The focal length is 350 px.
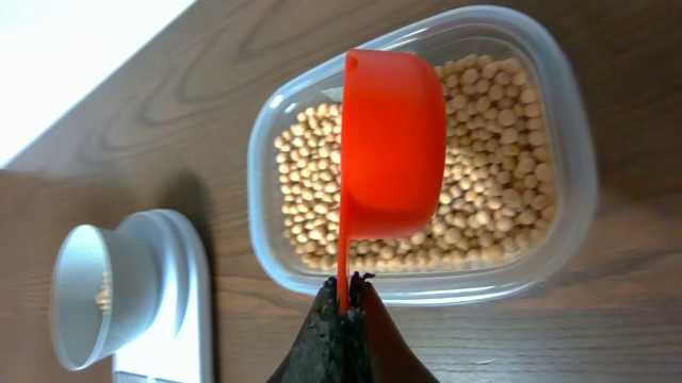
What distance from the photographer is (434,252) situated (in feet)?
0.536

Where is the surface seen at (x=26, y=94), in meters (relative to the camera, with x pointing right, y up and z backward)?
(-0.503, 0.155, -0.553)

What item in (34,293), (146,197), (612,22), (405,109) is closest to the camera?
(405,109)

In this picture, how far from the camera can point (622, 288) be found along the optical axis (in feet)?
0.517

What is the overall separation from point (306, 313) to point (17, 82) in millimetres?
592

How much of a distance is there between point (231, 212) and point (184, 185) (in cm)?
8.6

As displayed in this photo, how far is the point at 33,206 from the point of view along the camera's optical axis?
66.6 cm

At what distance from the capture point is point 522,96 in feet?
0.469

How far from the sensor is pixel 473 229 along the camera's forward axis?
16.1 cm

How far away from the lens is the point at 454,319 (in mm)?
199

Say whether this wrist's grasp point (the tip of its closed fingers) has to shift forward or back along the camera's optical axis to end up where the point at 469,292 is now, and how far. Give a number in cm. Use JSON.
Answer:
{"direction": "forward", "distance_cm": 3.7}

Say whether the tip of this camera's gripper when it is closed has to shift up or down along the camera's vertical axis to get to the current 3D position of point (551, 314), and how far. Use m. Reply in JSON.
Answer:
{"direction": "down", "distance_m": 0.028}

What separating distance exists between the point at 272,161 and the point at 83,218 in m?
0.473

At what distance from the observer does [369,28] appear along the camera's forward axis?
25.5 centimetres

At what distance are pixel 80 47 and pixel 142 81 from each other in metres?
0.096

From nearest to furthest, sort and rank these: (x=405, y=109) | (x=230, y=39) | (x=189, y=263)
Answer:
(x=405, y=109)
(x=189, y=263)
(x=230, y=39)

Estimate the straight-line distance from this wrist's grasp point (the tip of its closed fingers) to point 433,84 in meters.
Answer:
0.070

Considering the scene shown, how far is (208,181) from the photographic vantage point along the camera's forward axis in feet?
1.142

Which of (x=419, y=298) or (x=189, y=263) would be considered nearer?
(x=419, y=298)

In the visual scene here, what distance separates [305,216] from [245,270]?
5.23 inches

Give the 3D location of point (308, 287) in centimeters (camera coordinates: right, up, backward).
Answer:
(-1.5, -5.0, -17.5)

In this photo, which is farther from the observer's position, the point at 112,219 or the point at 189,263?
the point at 112,219

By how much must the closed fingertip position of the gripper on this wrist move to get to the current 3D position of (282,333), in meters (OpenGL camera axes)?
(-0.043, -0.079, -0.177)

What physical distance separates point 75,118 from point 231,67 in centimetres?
42.2

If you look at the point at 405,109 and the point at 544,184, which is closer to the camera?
the point at 405,109

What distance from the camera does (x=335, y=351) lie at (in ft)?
0.214

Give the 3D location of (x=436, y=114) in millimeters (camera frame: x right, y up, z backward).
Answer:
(27, 20, -93)
